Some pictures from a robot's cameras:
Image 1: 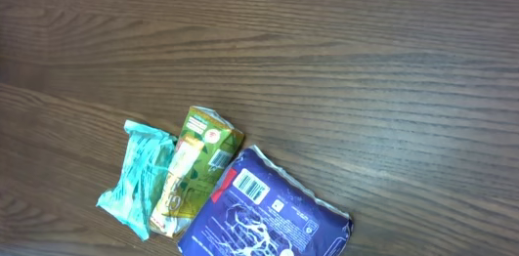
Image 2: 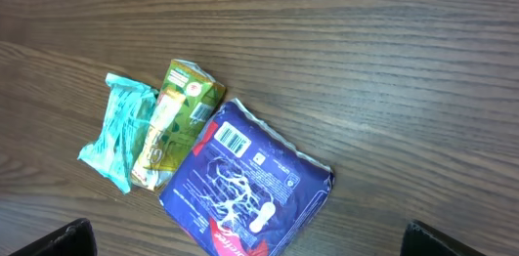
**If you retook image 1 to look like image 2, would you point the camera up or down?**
down

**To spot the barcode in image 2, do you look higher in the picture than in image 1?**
yes

